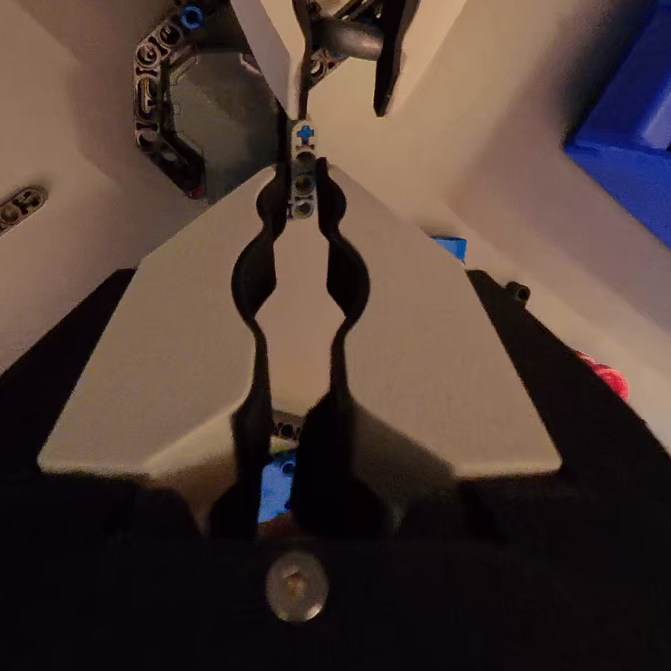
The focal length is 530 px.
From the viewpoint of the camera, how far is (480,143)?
0.687 ft

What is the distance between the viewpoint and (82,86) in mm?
150

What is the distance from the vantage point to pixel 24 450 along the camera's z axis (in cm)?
6.7

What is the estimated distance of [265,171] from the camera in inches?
4.59

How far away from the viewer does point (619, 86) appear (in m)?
0.18

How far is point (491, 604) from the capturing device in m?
0.06
